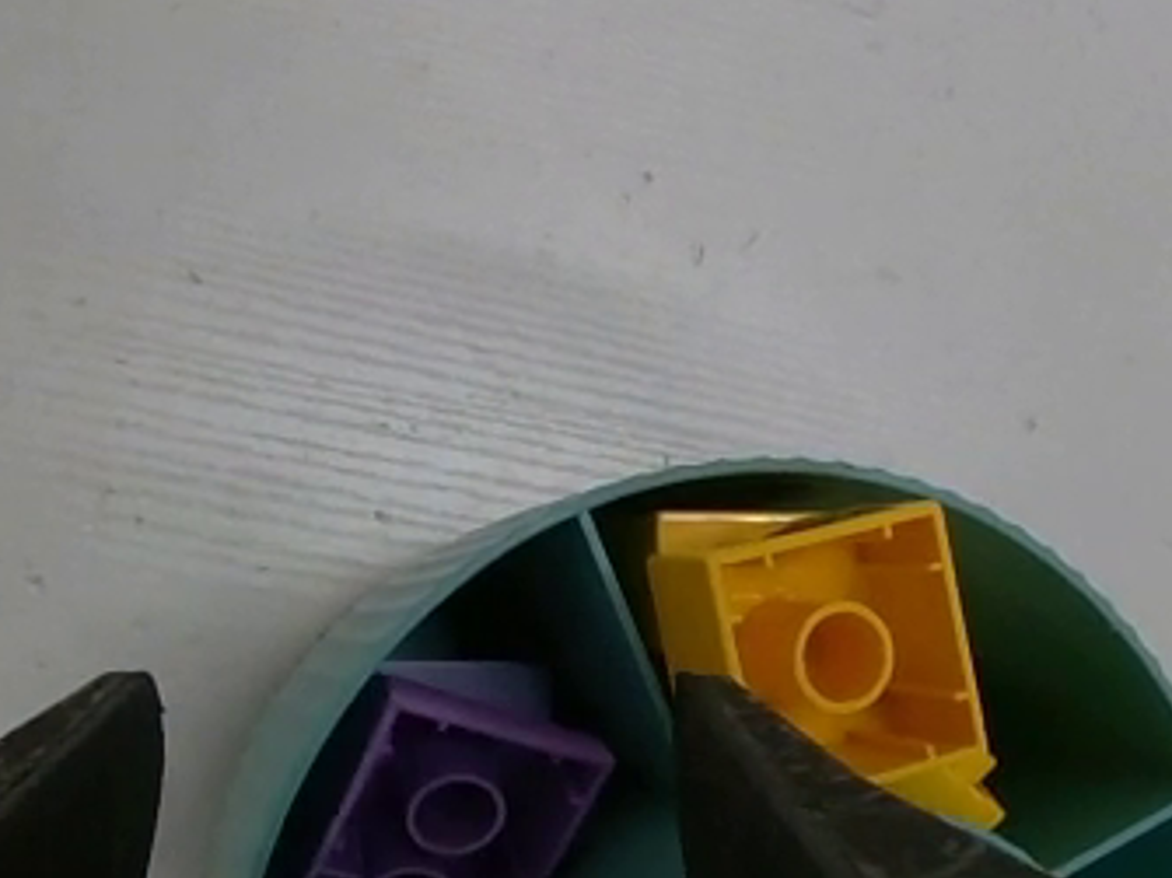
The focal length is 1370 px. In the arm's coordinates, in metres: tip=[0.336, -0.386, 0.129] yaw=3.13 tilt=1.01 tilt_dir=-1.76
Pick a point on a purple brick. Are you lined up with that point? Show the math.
Purple brick: pixel (463, 806)
Where the gripper would land, going straight down: (367, 701)
Gap right in the picture ~ 0.014 m
Gap up in the picture ~ -0.014 m
Picture right, in the arm's axes = (cos(yaw), sin(yaw)) = (cos(3.13), sin(3.13)) = (-1.000, 0.012)
Picture up, in the arm's axes = (-sin(yaw), cos(yaw)) = (-0.012, -1.000)
Move = gap right * picture right + gap up * picture up = 0.014 * (-1.000, 0.012) + (-0.014) * (-0.012, -1.000) = (-0.014, 0.014) m
Goal = tip + move = (0.336, -0.386) + (-0.014, 0.014) = (0.322, -0.372) m
Distance to move = sqrt((-0.014)**2 + 0.014**2) = 0.01980 m
Lined up (within 0.02 m)? 0.01980 < 0.02, so yes
